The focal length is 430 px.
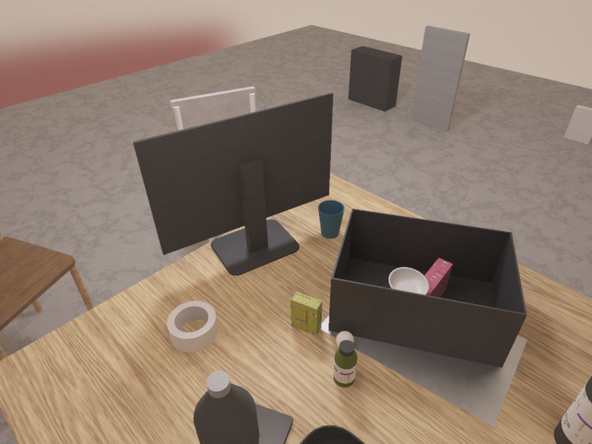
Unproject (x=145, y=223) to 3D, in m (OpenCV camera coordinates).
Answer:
(-0.935, 0.007, 2.689)

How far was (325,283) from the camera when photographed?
1.134m

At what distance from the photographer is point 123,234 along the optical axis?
2.604 m

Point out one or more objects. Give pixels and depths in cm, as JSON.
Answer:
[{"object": "cup", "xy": [331, 221], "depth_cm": 122.6}, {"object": "bowl", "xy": [408, 280], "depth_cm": 99.3}, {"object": "bottle", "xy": [345, 364], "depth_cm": 84.9}, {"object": "box", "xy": [305, 313], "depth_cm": 96.8}]

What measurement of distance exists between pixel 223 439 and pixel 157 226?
23.14 inches

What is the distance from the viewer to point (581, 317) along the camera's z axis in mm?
1032

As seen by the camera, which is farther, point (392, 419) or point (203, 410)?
point (392, 419)

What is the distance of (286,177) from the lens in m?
1.171

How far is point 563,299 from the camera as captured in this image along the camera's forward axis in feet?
3.539

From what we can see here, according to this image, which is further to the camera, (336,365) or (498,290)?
(498,290)

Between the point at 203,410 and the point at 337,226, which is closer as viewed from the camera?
the point at 203,410

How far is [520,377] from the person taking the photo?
910 millimetres

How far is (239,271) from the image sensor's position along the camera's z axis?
3.801ft

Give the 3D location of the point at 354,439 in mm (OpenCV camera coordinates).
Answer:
(105, 395, 784)

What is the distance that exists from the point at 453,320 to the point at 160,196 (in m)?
0.695

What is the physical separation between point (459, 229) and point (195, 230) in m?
0.656

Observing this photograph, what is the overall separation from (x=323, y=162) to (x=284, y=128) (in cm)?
18.0

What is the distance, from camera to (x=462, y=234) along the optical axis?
105.7 centimetres
